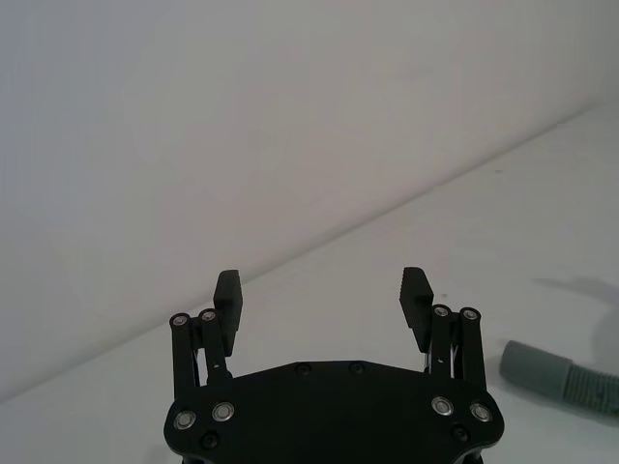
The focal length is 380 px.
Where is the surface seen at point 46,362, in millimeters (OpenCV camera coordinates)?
(-225, 111, 324)

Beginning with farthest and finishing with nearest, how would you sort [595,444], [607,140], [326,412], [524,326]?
[607,140], [524,326], [595,444], [326,412]

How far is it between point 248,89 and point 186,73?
0.182ft

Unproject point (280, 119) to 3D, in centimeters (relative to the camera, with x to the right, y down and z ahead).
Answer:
(-2.7, -10.9, 36.4)

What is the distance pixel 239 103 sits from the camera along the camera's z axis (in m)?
0.334

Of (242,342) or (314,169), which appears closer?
(242,342)

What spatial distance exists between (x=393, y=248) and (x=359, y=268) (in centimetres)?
4.6

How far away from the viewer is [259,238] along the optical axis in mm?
403

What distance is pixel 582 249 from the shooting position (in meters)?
0.355

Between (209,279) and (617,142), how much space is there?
61.2 cm

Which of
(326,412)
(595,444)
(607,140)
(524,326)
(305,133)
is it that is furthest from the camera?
(607,140)

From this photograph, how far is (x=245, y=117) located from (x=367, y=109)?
0.477 feet

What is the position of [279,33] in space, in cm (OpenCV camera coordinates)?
(-2.6, -17.4, 32.8)

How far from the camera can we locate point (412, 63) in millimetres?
420

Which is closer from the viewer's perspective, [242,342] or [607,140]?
[242,342]

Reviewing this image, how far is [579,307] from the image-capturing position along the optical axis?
294 millimetres

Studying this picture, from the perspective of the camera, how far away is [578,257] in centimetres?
34.6

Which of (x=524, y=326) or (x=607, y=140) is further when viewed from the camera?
(x=607, y=140)

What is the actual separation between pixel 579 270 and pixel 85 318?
1.427ft

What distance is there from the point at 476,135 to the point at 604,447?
1.367ft

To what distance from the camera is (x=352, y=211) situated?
45.9cm

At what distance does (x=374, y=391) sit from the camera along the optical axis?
9.2 centimetres

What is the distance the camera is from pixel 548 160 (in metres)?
0.528
